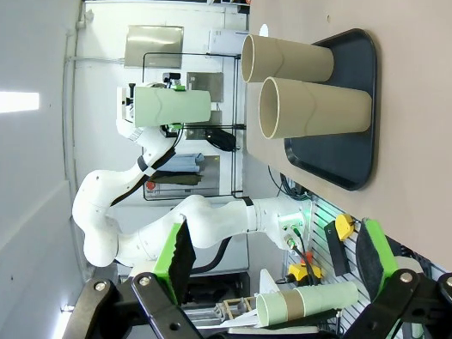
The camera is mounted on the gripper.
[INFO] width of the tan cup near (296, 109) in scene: 7 cm.
